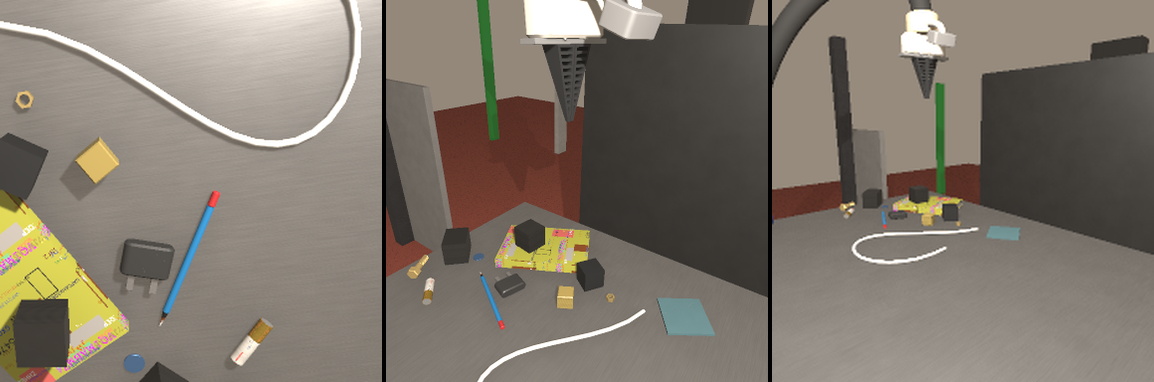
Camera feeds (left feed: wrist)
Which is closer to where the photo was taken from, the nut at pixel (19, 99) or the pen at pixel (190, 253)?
nut
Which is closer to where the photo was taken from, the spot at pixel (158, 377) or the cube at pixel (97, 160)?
cube at pixel (97, 160)
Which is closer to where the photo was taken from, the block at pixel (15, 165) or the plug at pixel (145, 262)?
block
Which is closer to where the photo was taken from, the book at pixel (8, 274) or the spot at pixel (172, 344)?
book at pixel (8, 274)
